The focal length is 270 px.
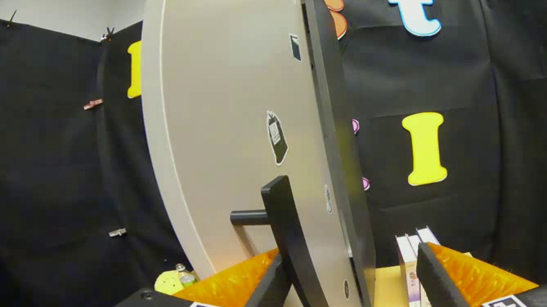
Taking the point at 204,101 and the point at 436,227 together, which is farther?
the point at 436,227

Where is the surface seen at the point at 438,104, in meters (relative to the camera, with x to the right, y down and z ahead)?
(0.573, -0.196, 0.797)

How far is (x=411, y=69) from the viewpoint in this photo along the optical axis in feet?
2.67

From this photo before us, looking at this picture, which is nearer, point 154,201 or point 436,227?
point 436,227

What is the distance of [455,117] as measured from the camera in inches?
30.72

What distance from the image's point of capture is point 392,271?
2.487ft

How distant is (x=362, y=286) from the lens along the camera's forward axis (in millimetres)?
453

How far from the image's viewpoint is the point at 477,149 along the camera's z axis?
0.77 m

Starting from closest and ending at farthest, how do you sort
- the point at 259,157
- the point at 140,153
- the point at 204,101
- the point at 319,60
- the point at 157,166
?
the point at 157,166
the point at 204,101
the point at 259,157
the point at 319,60
the point at 140,153

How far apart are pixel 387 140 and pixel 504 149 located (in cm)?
45.8

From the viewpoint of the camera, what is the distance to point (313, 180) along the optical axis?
31.9 cm

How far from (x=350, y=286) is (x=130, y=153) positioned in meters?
1.09

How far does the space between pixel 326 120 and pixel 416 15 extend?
2.555 ft

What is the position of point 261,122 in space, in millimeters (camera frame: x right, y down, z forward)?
(-10, -28, 213)

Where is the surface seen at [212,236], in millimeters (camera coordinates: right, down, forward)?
(-34, 48, 131)

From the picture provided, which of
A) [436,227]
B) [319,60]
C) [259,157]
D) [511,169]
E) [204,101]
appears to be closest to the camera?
[204,101]

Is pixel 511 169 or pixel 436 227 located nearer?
pixel 511 169

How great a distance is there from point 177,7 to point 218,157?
0.326 ft

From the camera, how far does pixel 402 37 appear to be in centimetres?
80.4

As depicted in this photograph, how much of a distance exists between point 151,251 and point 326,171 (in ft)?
3.83

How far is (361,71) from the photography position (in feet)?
2.87

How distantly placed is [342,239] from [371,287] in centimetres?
21.9

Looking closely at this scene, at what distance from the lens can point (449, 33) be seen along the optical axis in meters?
0.74
